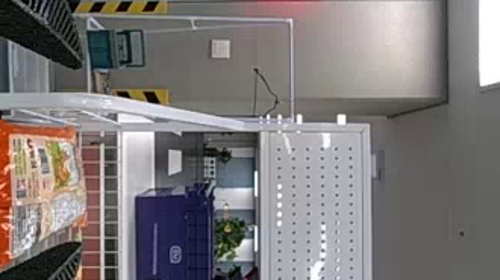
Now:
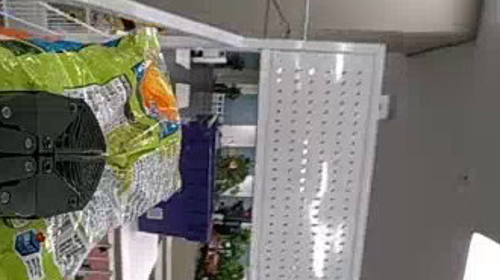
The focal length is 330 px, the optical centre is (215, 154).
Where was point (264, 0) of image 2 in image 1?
[252, 75]
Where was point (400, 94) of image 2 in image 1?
[387, 154]
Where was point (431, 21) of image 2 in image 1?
[405, 88]
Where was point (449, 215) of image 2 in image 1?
[452, 274]
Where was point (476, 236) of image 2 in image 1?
out of view
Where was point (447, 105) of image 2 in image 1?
[433, 163]
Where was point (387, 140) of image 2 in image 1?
[379, 198]
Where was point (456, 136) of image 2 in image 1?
[446, 193]
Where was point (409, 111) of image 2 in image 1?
[398, 169]
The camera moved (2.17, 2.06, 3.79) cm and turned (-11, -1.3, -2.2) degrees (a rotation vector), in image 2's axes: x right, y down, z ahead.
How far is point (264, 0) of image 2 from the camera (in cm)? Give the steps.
In image 1: (252, 75)
Lens distortion: small
Corrected for the turn = (252, 75) rotated by (11, 1.3, 2.2) degrees = (267, 5)
Parallax in y = 5 - 0 = 5 px, too small to triangulate
Depth ≈ 208.8 cm
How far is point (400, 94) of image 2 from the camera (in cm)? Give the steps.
In image 1: (387, 154)
Lens distortion: small
Corrected for the turn = (387, 154) rotated by (11, 1.3, 2.2) degrees = (401, 96)
Parallax in y = 96 - 94 = 2 px, too small to triangulate
Depth ≈ 295.6 cm
